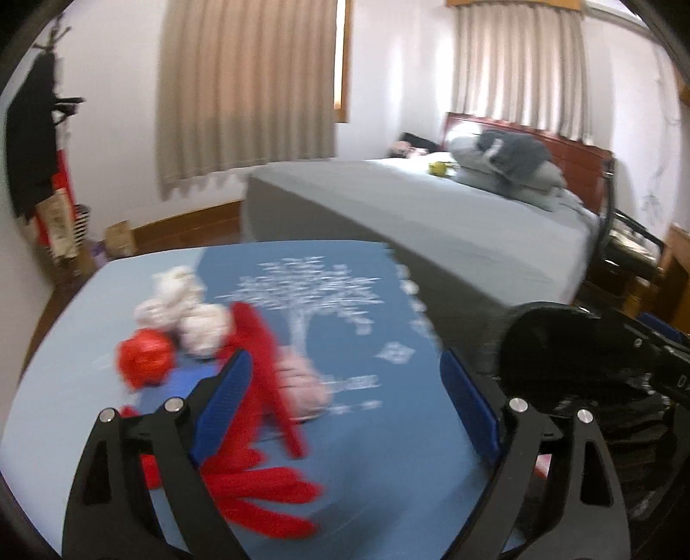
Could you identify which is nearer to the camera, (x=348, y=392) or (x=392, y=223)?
(x=348, y=392)

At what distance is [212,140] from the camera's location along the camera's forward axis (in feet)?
5.197

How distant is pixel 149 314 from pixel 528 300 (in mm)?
594

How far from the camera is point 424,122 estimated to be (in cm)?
259.4

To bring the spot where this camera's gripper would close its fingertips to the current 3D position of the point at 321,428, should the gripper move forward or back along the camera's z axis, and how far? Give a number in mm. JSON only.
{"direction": "forward", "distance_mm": 50}

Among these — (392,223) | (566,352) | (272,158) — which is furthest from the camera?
(272,158)

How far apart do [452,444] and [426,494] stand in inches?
1.85

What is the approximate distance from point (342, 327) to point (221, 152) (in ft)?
6.444

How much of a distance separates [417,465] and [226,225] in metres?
2.191

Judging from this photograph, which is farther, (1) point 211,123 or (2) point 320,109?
(2) point 320,109

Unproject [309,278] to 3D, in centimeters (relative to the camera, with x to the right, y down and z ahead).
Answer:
(-5.2, -0.6, 35.9)

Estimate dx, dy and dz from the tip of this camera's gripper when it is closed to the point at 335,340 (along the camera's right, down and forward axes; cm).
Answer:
(-1.2, 2.4, 13.4)

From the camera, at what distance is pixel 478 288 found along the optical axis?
498mm

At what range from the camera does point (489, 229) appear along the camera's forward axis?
0.698 meters

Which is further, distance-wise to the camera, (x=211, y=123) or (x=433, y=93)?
(x=433, y=93)

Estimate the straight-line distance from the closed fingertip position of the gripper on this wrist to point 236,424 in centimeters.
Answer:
9.7

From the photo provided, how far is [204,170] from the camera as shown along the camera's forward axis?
165.8 centimetres

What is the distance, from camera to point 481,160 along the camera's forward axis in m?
1.288

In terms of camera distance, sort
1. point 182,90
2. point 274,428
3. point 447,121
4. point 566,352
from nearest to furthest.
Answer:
point 274,428
point 566,352
point 182,90
point 447,121

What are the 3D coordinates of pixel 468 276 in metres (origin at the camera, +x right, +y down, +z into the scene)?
(0.258, -0.013, 0.522)

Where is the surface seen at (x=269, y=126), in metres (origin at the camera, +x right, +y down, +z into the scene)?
(-0.618, -1.244, 1.784)

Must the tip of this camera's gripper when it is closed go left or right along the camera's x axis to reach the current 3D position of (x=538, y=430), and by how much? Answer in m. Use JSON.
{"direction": "right", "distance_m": 0.055}

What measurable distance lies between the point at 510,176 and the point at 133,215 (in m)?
2.544

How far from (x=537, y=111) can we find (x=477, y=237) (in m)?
2.125

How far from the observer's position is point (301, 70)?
1.655 m

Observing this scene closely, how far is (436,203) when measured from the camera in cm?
92.2

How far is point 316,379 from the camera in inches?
7.41
